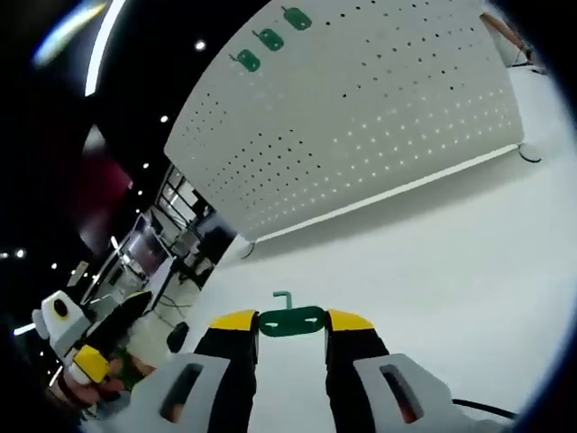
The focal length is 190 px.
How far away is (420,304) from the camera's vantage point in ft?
0.465

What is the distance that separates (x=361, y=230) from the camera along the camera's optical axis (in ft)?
0.934

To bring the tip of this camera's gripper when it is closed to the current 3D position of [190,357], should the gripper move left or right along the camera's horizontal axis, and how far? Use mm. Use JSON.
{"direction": "left", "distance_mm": 49}

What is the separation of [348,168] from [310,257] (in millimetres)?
163

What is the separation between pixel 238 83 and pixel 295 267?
1.087 feet

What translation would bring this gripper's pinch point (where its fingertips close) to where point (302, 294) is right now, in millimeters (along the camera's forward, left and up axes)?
(140, -4, -49)

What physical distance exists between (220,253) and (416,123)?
8.887 feet

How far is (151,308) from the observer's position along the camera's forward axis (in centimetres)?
47.2

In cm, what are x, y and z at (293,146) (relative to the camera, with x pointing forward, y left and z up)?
(29.8, -0.3, 12.7)

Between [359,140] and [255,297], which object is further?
[255,297]

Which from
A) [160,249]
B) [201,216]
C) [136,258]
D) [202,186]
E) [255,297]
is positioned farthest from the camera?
[201,216]

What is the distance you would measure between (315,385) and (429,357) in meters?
0.116

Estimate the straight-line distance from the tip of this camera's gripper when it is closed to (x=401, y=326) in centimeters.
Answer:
10.3

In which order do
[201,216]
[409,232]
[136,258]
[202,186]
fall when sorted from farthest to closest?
1. [201,216]
2. [136,258]
3. [202,186]
4. [409,232]

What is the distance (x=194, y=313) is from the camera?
453 mm

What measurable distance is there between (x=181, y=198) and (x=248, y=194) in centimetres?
562.6

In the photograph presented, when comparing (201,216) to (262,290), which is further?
(201,216)

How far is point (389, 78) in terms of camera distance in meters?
0.171

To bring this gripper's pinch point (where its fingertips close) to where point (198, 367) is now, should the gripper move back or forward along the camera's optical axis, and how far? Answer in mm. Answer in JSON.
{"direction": "back", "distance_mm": 80}

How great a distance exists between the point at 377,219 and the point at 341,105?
18.1 centimetres

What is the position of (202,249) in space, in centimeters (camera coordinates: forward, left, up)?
(255.1, 130.4, -38.0)

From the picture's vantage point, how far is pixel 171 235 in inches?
190.70

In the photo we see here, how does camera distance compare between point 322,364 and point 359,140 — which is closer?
point 322,364

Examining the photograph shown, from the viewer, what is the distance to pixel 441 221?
18.6 cm

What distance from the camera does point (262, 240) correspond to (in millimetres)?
515

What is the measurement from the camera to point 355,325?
0.081 m

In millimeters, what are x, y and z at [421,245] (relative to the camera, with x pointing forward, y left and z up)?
(188, -154, -27)
